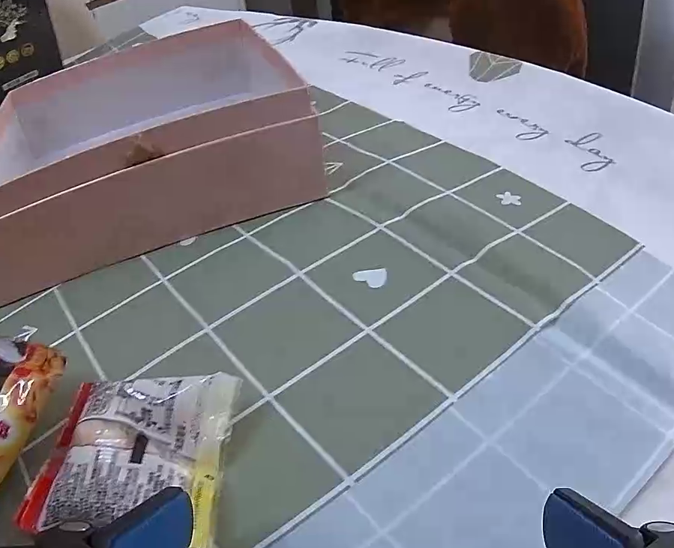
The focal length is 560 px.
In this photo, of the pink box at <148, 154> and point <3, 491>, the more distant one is the pink box at <148, 154>.
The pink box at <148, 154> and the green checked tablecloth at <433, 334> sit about 160 mm from each other.
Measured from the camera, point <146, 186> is 265 mm away.
